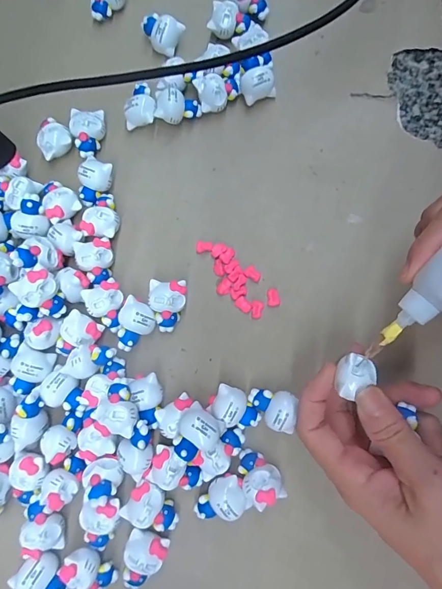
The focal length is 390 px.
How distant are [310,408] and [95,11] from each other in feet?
1.142

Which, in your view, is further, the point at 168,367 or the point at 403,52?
the point at 403,52

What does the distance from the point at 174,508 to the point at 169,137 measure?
0.268m

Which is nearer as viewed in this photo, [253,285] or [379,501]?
[379,501]

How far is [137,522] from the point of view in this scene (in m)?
0.242

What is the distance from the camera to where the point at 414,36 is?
306mm

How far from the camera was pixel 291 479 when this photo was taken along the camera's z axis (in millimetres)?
256

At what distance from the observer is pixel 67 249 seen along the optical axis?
10.85 inches

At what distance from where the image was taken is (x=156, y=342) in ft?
0.907

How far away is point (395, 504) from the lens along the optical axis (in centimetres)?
19.5

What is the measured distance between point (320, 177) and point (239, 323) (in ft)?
0.412

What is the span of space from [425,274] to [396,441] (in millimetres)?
87

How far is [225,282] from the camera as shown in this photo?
0.279 metres

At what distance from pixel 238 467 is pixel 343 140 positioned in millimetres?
245

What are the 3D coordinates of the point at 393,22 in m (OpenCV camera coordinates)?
(0.137, -0.218, 0.310)

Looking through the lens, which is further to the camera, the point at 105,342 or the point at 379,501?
the point at 105,342

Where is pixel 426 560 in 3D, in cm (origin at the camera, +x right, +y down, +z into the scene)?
(9.7, 12.5, 18.3)

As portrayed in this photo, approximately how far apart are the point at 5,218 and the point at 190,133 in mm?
154

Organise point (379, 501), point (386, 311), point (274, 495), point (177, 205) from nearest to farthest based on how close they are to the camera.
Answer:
point (379, 501), point (274, 495), point (386, 311), point (177, 205)

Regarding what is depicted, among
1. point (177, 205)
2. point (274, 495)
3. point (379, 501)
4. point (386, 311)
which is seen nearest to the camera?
point (379, 501)

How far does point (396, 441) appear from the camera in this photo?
0.661ft

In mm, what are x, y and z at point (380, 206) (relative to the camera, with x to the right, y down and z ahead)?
(116, -64, 282)

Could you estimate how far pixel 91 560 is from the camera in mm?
239
